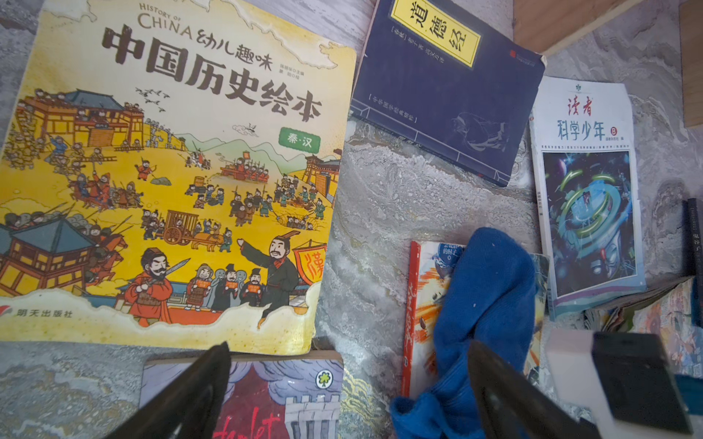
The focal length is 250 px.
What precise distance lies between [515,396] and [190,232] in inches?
7.21

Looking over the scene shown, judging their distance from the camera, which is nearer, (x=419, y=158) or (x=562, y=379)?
(x=562, y=379)

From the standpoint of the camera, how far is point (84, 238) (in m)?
0.15

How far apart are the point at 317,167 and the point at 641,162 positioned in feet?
1.59

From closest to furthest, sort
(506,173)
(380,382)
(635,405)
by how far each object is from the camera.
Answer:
(635,405)
(380,382)
(506,173)

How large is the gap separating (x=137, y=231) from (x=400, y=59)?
23.4cm

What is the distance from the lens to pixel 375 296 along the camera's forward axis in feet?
0.70

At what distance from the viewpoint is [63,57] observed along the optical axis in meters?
0.15

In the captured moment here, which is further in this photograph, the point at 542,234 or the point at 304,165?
the point at 542,234

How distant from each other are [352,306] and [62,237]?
19.0cm

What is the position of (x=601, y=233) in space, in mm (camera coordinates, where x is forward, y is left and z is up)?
(312, -320, -21)

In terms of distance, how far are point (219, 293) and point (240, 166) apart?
0.08m

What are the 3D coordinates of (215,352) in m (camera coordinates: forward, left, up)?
(0.088, 0.048, -0.046)

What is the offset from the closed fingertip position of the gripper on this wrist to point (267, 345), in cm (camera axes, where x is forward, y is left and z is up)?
(7.4, 5.6, -3.3)

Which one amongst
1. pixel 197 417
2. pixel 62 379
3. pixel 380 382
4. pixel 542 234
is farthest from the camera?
pixel 542 234

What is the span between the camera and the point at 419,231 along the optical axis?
0.23m

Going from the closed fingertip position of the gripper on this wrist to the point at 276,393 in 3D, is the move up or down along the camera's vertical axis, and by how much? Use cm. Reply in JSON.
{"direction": "down", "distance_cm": 6.8}

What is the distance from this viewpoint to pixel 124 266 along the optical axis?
6.00 inches

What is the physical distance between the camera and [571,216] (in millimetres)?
294

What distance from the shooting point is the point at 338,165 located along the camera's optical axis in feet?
0.64

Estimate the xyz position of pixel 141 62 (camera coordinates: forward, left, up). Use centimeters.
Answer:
(16.0, 13.4, 9.3)

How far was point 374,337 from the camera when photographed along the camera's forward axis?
210 millimetres

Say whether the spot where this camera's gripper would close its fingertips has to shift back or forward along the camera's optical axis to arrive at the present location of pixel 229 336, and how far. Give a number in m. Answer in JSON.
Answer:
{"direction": "forward", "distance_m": 0.071}

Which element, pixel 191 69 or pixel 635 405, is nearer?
pixel 635 405

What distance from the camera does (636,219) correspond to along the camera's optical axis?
1.097 ft

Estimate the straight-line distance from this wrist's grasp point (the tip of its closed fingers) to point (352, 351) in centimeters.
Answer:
12.1

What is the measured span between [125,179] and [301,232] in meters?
0.11
